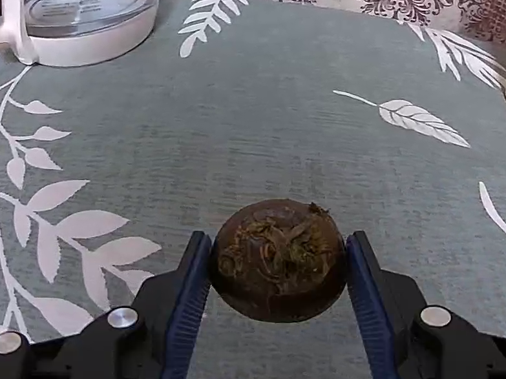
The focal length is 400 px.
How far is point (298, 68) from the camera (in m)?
0.328
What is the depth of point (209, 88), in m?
0.291
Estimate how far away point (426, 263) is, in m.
0.196
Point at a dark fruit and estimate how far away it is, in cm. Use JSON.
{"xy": [278, 255], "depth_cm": 10.8}
